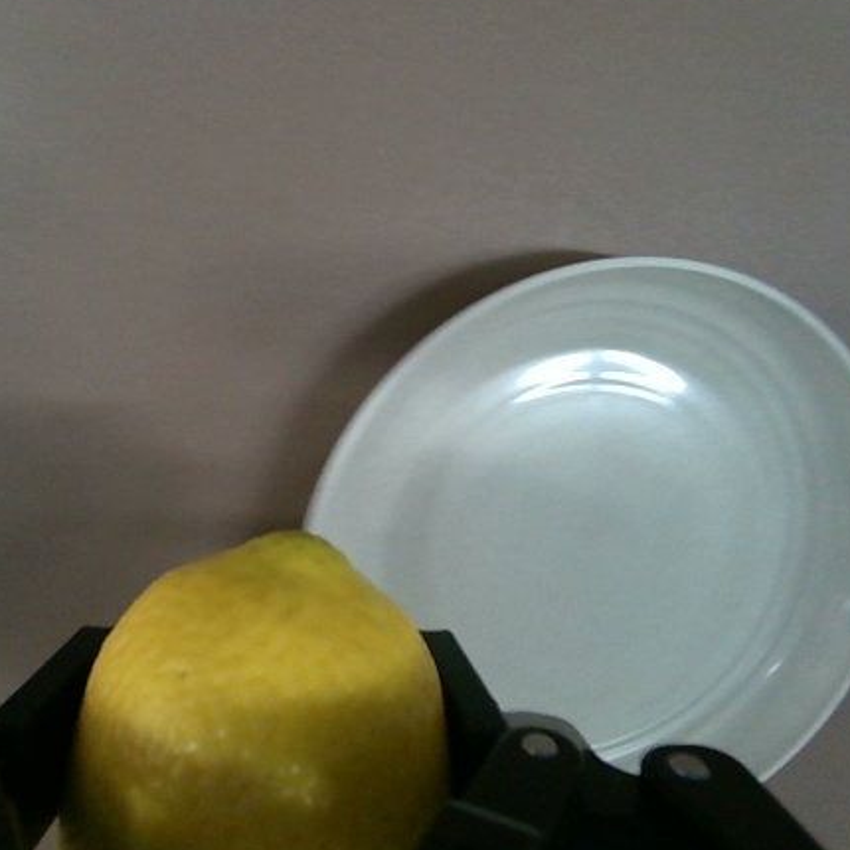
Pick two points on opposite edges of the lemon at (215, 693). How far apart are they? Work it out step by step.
Real size ≈ 5.6 cm
Edge pixels: (85, 693), (439, 693)
Apparent size = 439 - 85 = 354 px
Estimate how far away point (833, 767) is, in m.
0.294
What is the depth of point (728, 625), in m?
0.266
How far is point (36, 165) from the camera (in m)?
0.213
